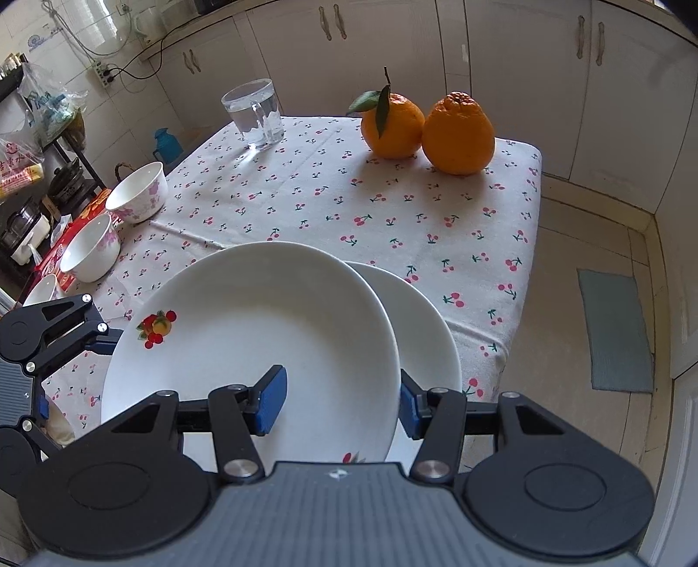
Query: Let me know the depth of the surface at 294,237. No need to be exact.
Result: 32 cm.
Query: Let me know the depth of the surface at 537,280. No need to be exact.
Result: 82 cm.
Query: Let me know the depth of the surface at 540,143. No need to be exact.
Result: 84 cm.
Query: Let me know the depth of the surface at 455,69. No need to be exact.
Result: 79 cm.
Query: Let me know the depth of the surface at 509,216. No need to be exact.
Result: 28 cm.
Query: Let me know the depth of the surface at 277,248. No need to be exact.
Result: 17 cm.
